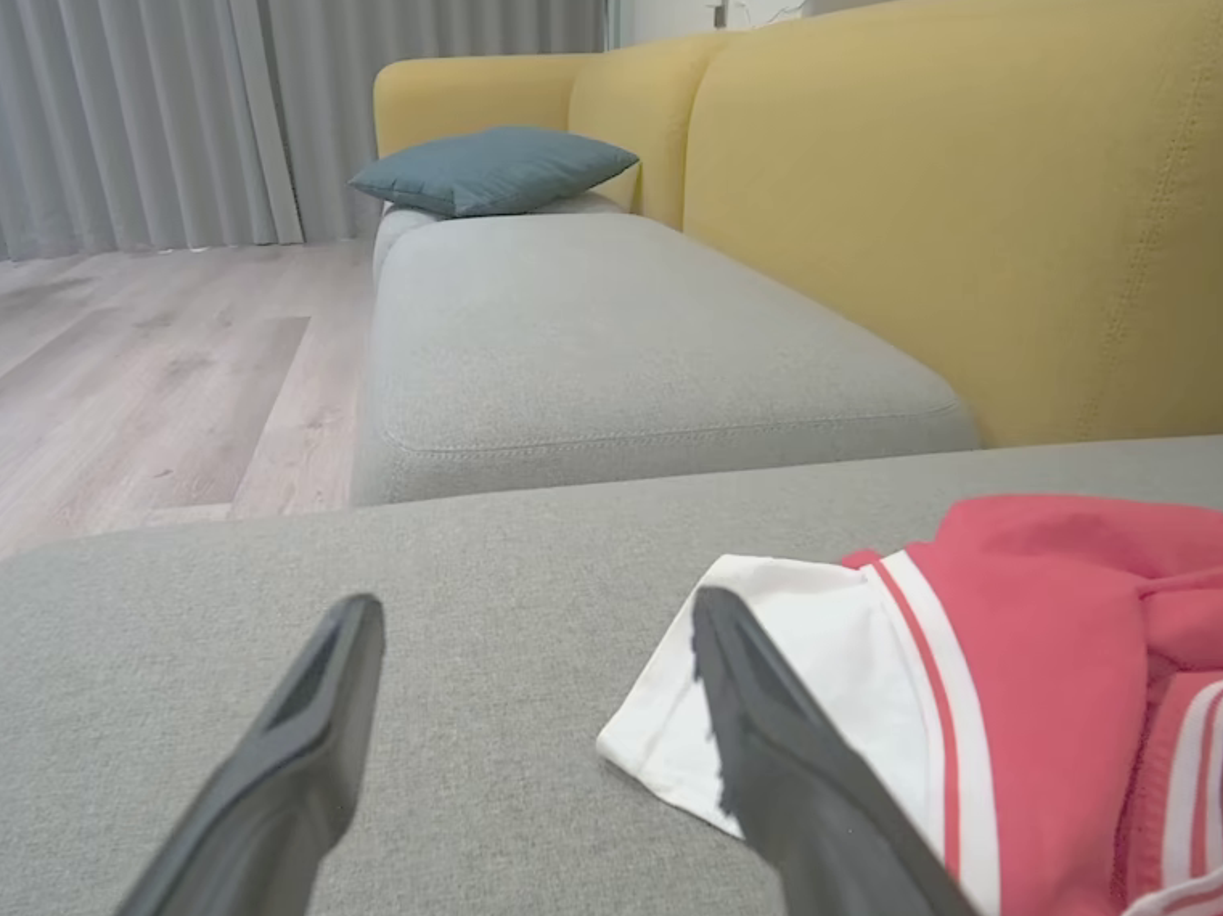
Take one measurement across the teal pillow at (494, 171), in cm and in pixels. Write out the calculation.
Physical size ≈ 63.3 cm
Opposite edges: (358, 189), (633, 154)
Size in pixels = sqrt((633 - 358)^2 + (189 - 154)^2) = 277 px
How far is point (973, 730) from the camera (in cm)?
22.8
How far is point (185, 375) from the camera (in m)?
1.898
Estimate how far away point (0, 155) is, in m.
3.223
